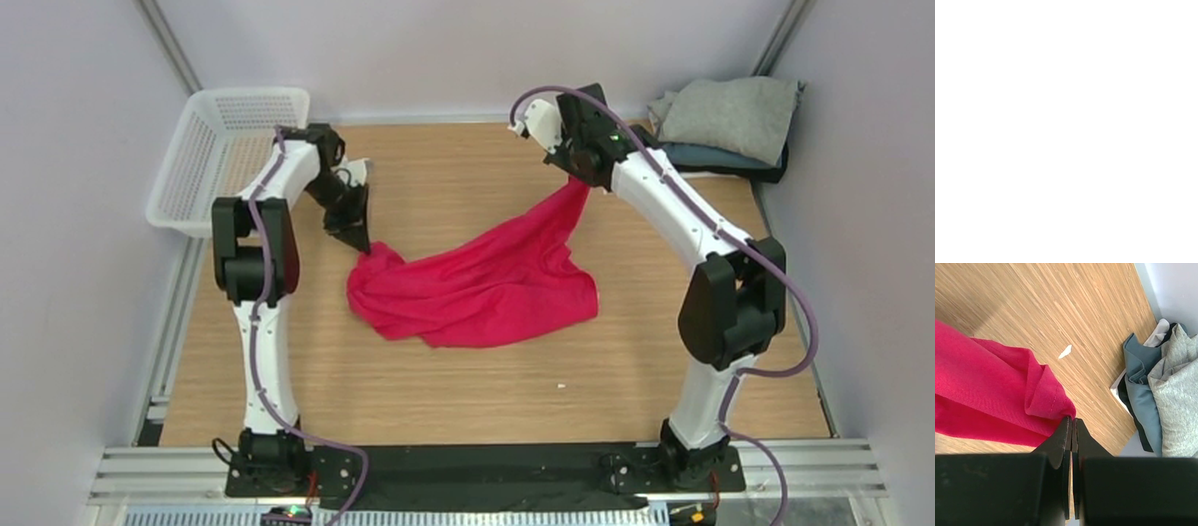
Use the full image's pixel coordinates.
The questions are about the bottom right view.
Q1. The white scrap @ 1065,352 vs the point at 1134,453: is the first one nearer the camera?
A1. Yes.

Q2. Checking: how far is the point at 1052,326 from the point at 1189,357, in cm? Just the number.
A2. 24.7

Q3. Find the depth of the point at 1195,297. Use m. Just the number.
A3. 0.366

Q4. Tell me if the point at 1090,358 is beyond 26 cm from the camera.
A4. Yes.

